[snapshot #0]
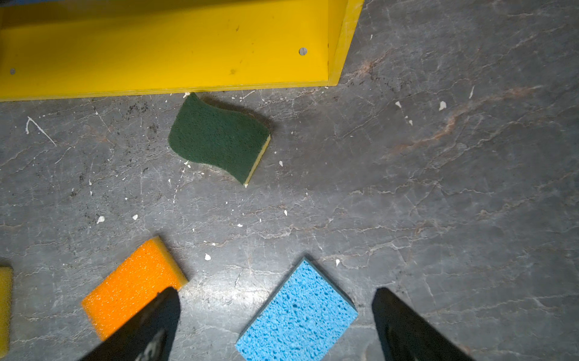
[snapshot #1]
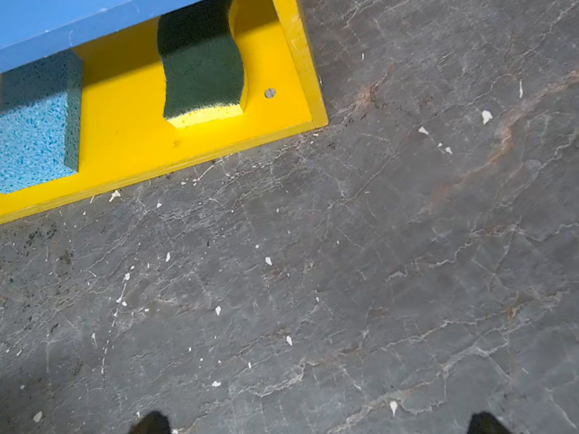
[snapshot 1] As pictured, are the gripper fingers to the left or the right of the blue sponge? right
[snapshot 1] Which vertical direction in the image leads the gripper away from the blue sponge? down
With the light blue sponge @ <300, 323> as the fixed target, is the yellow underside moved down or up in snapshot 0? down
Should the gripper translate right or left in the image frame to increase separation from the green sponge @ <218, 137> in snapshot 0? right
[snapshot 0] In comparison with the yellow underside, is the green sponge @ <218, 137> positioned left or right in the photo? right
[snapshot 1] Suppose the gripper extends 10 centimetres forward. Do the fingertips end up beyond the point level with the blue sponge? No.
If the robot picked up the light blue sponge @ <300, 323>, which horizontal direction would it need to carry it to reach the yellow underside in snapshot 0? left
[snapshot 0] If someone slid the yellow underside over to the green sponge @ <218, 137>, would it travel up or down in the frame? down
